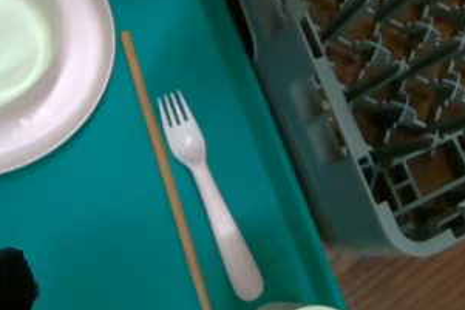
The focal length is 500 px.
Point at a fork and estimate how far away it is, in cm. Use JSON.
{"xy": [183, 130], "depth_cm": 37.0}
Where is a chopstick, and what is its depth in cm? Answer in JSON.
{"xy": [127, 37], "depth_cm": 37.9}
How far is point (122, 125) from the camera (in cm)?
36.6
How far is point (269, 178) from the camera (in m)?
0.386
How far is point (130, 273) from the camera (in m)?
0.345
